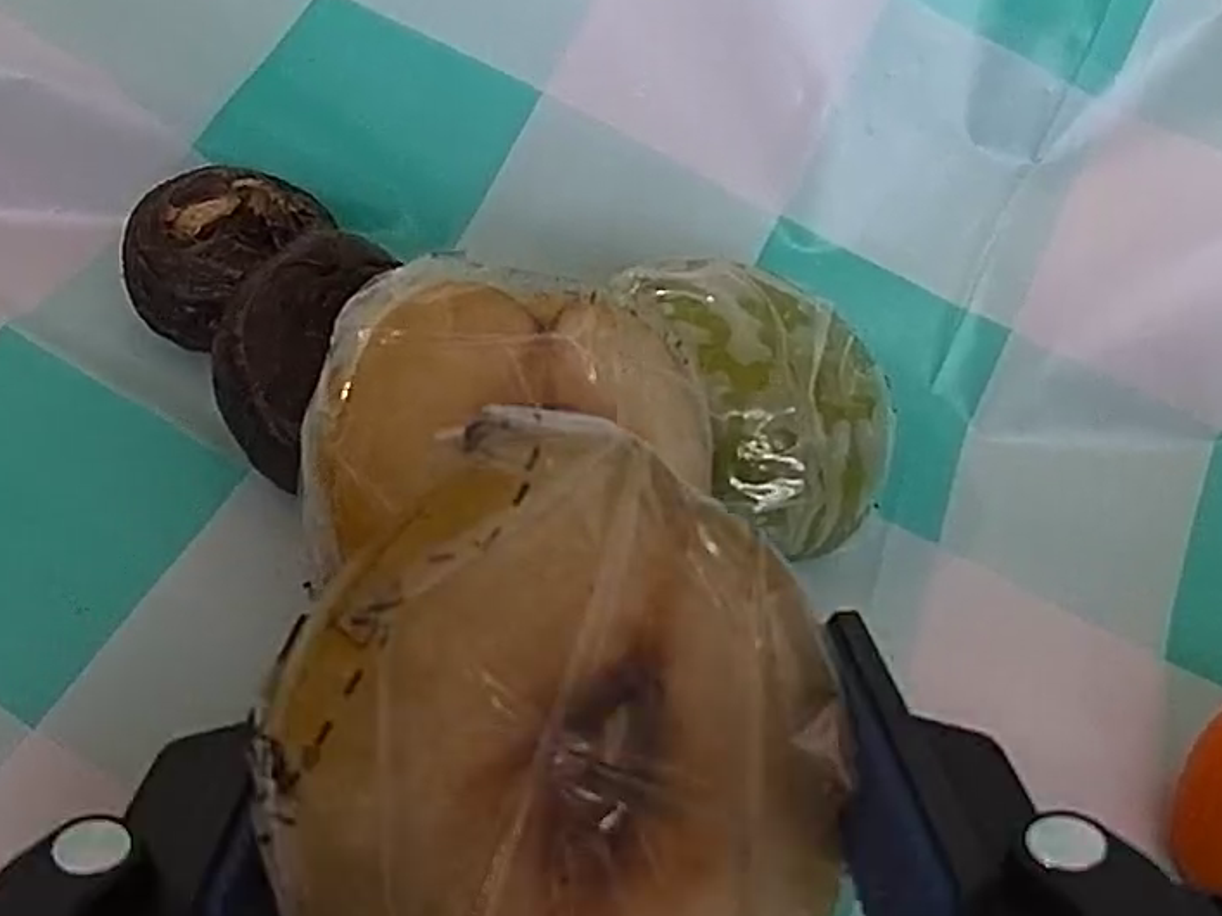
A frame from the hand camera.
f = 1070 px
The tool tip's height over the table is 2.7 centimeters.
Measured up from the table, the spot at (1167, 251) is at 4.9 centimeters.
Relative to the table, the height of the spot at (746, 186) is 2.3 centimeters.
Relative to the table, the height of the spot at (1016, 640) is 0.0 centimeters.
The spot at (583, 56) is 3.4 centimeters above the table.
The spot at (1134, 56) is 7.9 centimeters above the table.
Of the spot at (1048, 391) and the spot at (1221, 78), the spot at (1048, 391) is lower.
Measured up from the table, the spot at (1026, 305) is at 2.7 centimeters.
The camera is 14.0 centimeters above the table.
